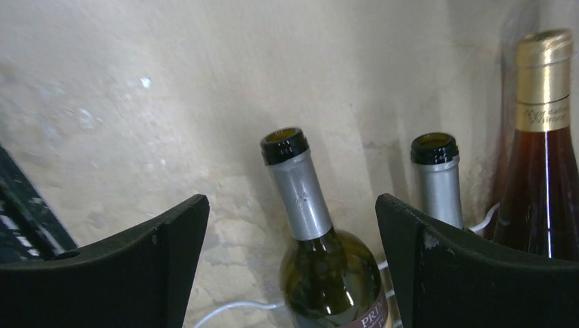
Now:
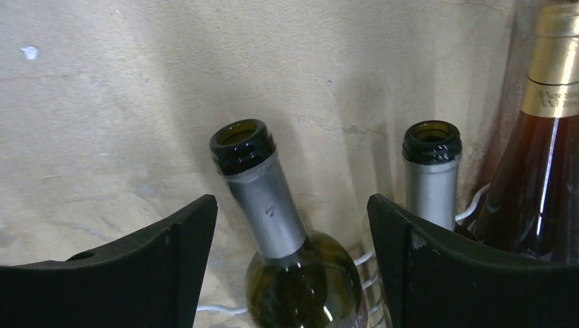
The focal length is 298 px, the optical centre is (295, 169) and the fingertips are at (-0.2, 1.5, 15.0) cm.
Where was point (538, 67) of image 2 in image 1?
[522, 91]
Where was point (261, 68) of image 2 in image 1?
[298, 94]
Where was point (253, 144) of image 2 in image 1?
[292, 142]
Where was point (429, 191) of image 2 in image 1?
[435, 190]
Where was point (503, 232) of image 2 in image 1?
[517, 244]
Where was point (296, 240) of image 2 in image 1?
[324, 225]
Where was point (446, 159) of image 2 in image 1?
[445, 159]
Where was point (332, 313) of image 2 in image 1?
[353, 298]
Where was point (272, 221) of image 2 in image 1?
[305, 205]
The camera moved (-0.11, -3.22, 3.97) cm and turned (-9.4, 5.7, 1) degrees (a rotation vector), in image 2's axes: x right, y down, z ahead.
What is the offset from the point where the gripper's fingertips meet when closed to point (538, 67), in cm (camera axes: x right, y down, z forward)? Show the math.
Match in image 1: (522, 91)
Lens distortion: small
With the camera's turn undone = (522, 91) rotated by (9.4, -5.7, -1) degrees = (488, 40)
Parallax in x = 488 − 538 = -50 px
Pixels from centre = 488 − 295 = 193 px
Depth = (focal length × move right − pixels from centre × move ahead) ÷ parallax = (298 × (-0.11) − 193 × 3.97) ÷ (-50) = (-32.78 − 766.21) ÷ (-50) = -798.99 ÷ (-50) = 16.0 cm
Right of the camera ≈ 13.3 cm
Down from the camera ≈ -5.6 cm
Offset = (right, down, depth) − fingertips = (13.3, -5.6, 16.0) − (-0.2, 1.5, 15.0) = (13.5, -7.1, 1.0) cm
Between the fingers? no
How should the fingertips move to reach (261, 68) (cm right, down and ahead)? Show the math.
Match in image 1: (298, 94)
Lens distortion: small
With the camera's turn undone = (298, 94) rotated by (9.4, -5.7, -1) degrees = (266, 39)
Parallax in y = 39 − 68 = -29 px
Pixels from centre = 39 − 169 = -130 px
Depth = (focal length × move down − pixels from centre × move ahead) ÷ parallax = (298 × (-3.22) − (-130) × 3.97) ÷ (-29) = (-959.56 − (-516.1)) ÷ (-29) = -443.46 ÷ (-29) = 15.3 cm
Right of the camera = (x − centre x) × depth ÷ focal length = (261 − 295) × 15.3 ÷ 298 = -1.7 cm
Down from the camera = (y − centre y) × depth ÷ focal length = (68 − 169) × 15.3 ÷ 298 = -5.2 cm
Offset = (right, down, depth) − fingertips = (-1.7, -5.2, 15.3) − (-0.2, 1.5, 15.0) = (-1.5, -6.7, 0.3) cm
Between the fingers? no
